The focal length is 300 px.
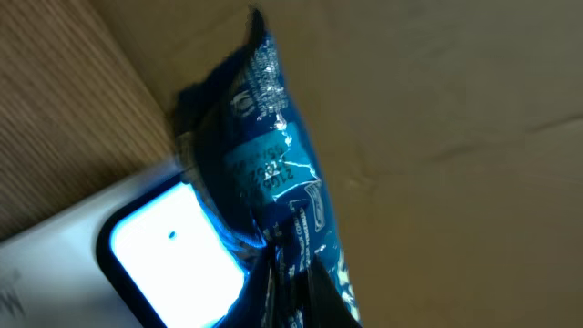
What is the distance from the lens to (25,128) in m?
0.15

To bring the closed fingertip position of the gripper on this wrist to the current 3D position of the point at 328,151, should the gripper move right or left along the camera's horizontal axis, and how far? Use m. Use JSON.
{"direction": "right", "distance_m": 0.030}

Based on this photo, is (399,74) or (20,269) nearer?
(20,269)

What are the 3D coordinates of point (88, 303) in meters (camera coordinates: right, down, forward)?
(-0.072, 0.051, 0.105)

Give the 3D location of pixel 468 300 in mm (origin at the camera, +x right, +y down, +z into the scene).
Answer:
(152, 116, 248)

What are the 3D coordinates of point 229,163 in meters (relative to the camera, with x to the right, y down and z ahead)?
(-0.017, 0.000, 0.085)

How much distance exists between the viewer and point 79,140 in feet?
0.57

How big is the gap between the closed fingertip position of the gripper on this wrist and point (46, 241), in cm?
8.2

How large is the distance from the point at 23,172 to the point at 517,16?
26.6 cm

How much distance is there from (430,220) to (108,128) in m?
0.24

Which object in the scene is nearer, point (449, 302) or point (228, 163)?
point (228, 163)

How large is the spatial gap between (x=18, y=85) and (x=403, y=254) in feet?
0.92

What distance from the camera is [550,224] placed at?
0.20 m

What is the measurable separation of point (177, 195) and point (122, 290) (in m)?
0.04

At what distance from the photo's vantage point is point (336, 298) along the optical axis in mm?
65

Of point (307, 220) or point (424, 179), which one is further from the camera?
point (424, 179)

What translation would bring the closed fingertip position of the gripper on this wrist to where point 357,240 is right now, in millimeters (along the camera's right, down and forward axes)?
(59, 32, 157)

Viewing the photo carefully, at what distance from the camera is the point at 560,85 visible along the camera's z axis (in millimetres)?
163

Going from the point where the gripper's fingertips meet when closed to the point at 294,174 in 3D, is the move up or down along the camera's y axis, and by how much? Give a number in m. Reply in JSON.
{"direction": "up", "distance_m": 0.031}

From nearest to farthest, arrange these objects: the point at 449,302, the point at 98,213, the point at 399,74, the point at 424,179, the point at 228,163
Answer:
the point at 228,163 < the point at 98,213 < the point at 399,74 < the point at 424,179 < the point at 449,302

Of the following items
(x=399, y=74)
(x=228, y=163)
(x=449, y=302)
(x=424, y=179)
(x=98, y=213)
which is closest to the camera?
(x=228, y=163)

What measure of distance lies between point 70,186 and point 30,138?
3.1cm

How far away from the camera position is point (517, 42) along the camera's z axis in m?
0.16

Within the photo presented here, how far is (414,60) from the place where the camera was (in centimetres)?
17.7

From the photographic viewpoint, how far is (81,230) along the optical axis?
0.10m

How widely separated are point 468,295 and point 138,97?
1.014ft

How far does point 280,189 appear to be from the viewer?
85 millimetres
